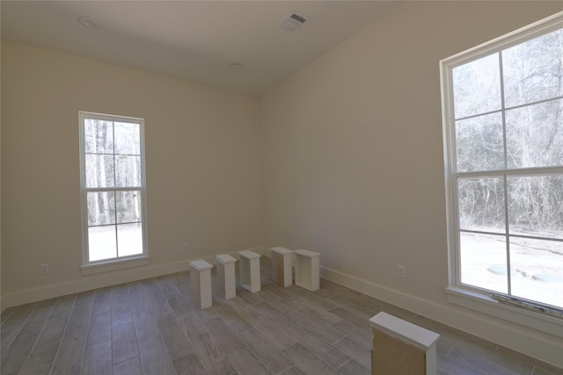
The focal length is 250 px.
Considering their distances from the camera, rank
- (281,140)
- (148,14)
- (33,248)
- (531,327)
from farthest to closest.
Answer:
1. (281,140)
2. (33,248)
3. (148,14)
4. (531,327)

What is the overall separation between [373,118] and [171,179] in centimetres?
303

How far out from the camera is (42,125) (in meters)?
2.99

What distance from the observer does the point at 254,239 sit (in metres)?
4.69

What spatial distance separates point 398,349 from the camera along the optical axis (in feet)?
4.25

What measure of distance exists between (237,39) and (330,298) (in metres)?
3.21

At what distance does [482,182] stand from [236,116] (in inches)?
147

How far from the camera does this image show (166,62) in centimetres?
341

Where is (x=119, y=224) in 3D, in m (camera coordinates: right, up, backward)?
(-2.29, -0.52, -3.48)

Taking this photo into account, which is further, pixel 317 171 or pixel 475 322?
pixel 317 171

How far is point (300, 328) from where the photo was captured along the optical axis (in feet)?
7.26

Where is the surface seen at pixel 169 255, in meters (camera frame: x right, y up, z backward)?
(-1.73, -1.04, -3.80)

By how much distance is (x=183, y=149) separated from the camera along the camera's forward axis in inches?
156

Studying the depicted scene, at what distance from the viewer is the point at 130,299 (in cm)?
293

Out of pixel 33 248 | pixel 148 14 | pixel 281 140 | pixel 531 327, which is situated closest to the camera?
pixel 531 327

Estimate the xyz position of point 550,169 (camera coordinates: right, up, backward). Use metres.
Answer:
(1.88, 0.12, -1.72)

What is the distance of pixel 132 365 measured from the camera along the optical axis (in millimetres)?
1800

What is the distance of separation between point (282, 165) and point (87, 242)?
2.96m

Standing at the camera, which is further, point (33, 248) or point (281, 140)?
point (281, 140)

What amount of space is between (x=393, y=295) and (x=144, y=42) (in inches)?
158

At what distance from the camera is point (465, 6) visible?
203cm

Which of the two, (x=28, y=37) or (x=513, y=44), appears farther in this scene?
(x=28, y=37)

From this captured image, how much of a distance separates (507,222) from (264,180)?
350 centimetres
